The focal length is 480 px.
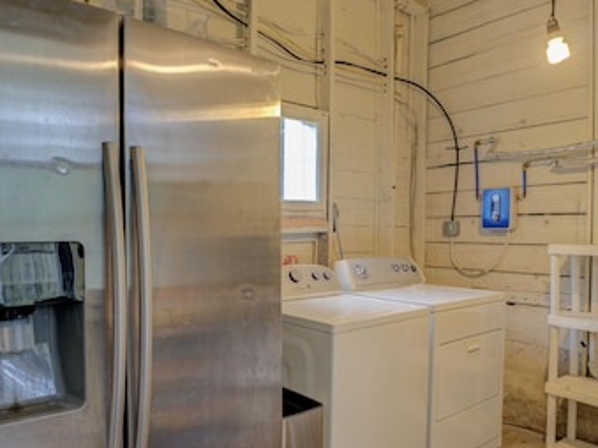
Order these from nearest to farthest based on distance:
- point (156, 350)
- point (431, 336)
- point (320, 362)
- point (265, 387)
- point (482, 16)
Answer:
point (156, 350) < point (265, 387) < point (320, 362) < point (431, 336) < point (482, 16)

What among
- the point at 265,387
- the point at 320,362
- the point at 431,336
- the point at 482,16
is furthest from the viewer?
the point at 482,16

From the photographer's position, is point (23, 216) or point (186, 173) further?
point (186, 173)

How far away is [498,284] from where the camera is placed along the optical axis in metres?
3.16

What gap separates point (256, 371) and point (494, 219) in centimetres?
221

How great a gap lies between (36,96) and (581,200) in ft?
9.23

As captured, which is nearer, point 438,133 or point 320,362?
point 320,362

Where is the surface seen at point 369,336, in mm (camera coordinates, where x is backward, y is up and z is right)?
(-1938, -448, 266)

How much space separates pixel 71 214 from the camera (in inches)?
41.1

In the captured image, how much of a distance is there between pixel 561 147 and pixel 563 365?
1.25 meters

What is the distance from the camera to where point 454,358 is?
236 cm

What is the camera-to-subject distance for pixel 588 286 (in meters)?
2.83

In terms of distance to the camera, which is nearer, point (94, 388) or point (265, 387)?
point (94, 388)

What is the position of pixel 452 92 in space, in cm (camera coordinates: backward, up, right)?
(-340, 88, 100)

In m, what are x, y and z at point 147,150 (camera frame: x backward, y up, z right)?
(-1.17, 0.18, -0.39)

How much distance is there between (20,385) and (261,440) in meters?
0.70

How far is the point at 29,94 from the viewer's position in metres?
0.99

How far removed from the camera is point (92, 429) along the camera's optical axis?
3.52 ft

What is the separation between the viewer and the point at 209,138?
1.30 metres

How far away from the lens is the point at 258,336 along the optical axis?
1.40 metres

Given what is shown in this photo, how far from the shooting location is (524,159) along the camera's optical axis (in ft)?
10.0

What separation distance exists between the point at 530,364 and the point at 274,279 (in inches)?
88.6

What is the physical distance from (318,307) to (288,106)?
3.88ft
